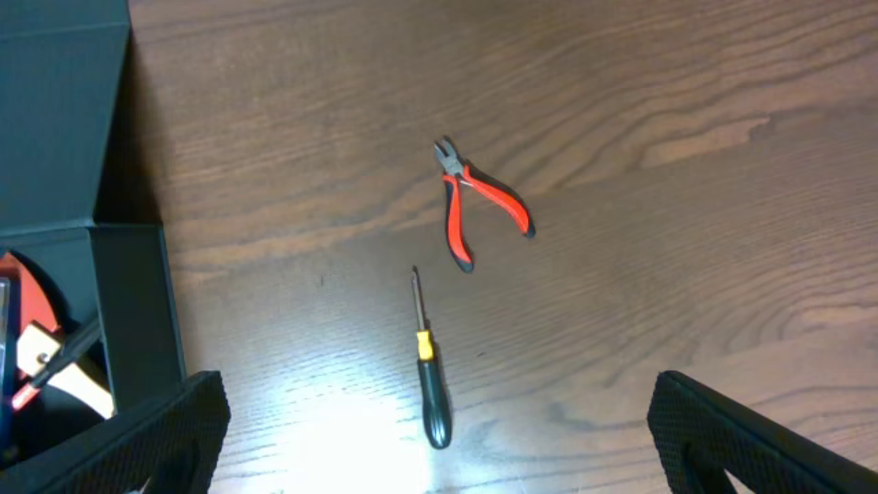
Question: Would the red pliers at (458,172) have to move left to line up with the gripper?
a: No
b: Yes
Answer: b: Yes

Question: Direction in the image for moving the screwdriver at (436,409) to the red pliers at (458,172)? Select up or down.
a: up
b: down
Answer: a: up

Question: After the gripper moves 20 centimeters in its pointing direction, are the fingertips beyond the point level with the red pliers at (458,172)?
a: Yes
b: No
Answer: b: No

